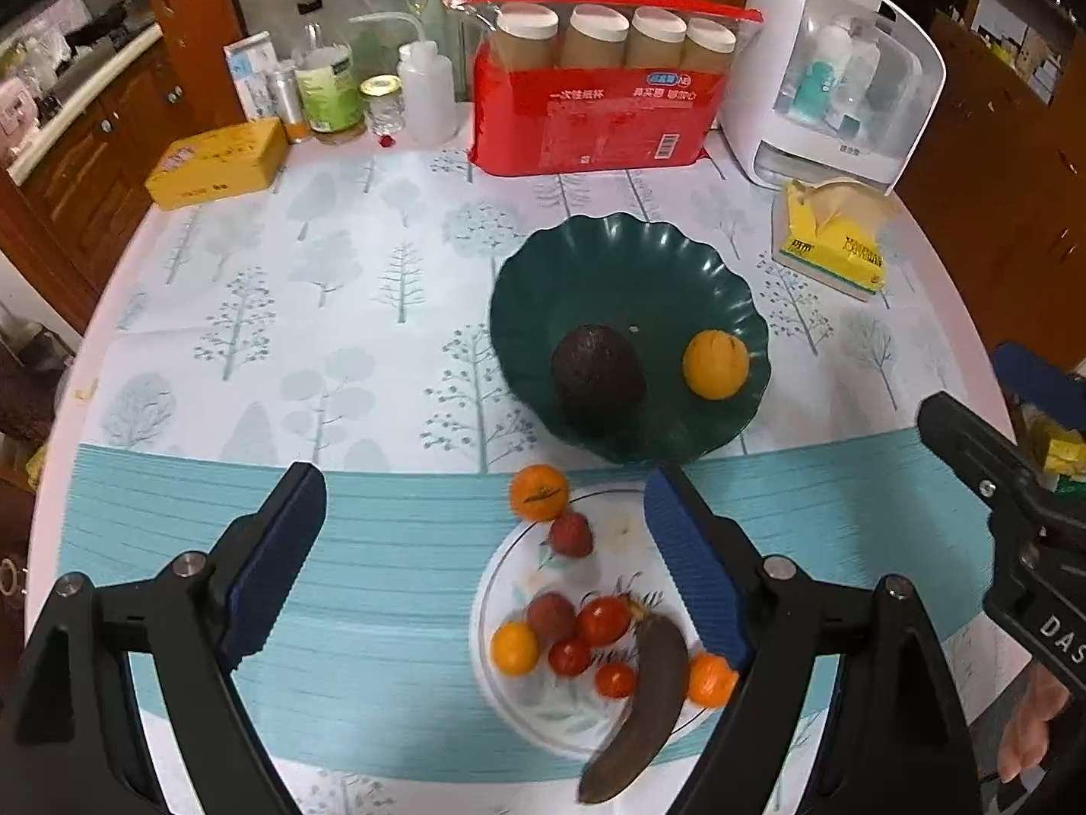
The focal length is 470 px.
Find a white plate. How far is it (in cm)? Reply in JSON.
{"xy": [556, 714], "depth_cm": 23.3}
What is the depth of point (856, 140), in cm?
37.9
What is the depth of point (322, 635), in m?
0.26
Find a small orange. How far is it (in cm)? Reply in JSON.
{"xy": [539, 491], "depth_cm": 28.6}
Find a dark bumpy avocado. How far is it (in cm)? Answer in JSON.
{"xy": [594, 364], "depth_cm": 30.4}
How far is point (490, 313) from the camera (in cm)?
36.5
